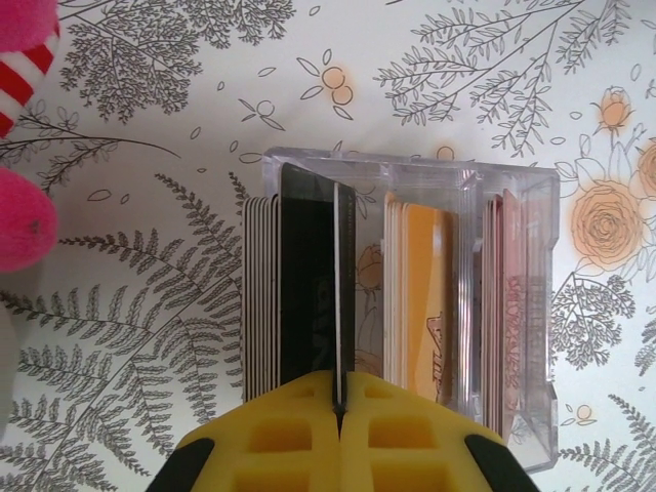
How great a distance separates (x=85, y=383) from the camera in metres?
0.153

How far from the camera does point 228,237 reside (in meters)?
0.161

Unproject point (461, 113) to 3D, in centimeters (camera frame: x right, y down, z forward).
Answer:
(5.8, -5.9, 17.7)

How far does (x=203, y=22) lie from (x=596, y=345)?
22.8 cm

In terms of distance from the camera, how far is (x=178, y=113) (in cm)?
15.7

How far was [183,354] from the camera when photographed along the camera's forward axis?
0.523ft

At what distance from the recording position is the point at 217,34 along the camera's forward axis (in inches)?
6.27

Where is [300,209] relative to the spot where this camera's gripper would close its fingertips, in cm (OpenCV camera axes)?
(-0.9, -4.3, 0.3)

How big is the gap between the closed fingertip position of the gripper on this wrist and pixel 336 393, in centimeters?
1.8

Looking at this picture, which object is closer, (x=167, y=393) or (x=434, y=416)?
(x=434, y=416)

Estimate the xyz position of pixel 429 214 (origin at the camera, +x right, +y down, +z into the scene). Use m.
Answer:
(0.030, -0.010, 0.123)

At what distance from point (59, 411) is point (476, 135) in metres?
0.205

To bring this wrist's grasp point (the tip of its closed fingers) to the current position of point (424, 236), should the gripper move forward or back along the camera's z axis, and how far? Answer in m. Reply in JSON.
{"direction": "forward", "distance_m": 0.025}

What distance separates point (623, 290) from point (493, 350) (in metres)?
0.114

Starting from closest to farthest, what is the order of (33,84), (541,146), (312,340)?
(312,340), (33,84), (541,146)

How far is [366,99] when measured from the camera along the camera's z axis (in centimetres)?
17.0

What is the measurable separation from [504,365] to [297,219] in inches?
3.30

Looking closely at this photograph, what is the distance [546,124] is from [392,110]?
75 millimetres

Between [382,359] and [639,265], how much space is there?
165 millimetres

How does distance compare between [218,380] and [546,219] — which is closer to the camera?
[218,380]

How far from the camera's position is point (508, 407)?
0.432ft

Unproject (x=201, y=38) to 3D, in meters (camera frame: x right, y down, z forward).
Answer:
(-0.052, -0.083, 0.158)

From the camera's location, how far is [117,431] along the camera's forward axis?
0.155 metres

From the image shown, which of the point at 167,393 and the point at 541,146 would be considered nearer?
the point at 167,393

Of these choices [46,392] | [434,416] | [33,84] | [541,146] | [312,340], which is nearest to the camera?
[434,416]

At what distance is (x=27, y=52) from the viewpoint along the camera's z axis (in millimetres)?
115

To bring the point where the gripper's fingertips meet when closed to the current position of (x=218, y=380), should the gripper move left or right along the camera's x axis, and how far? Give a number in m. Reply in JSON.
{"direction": "left", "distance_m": 0.048}
